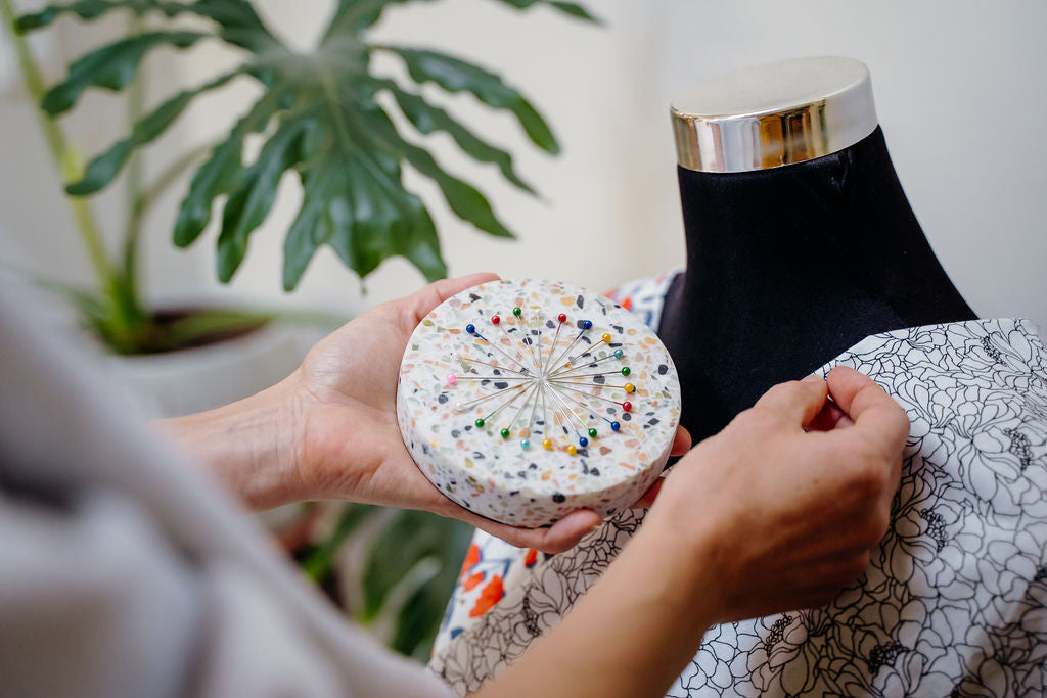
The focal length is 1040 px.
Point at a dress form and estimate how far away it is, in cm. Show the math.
Position in the image: (788, 234)
Edge pixels: (720, 429), (817, 58)
Size in pixels = sqrt((817 - 720)**2 + (429 - 58)**2) = 383 px
Actual size ~ 16.7 cm
Depth = focal length * actual size / size in pixels = 1040 * 16.7 / 383 = 45.3 cm
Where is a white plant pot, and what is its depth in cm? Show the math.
Position in the image: (214, 371)
Edge pixels: (128, 389), (322, 333)
Size in pixels = sqrt((322 - 128)**2 + (389 - 333)**2) = 202 px
Actual size ~ 17.0 cm
Depth = focal length * actual size / size in pixels = 1040 * 17.0 / 202 = 87.5 cm
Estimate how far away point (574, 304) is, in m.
0.49
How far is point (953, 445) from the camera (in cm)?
41.5
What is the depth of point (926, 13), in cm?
54.7
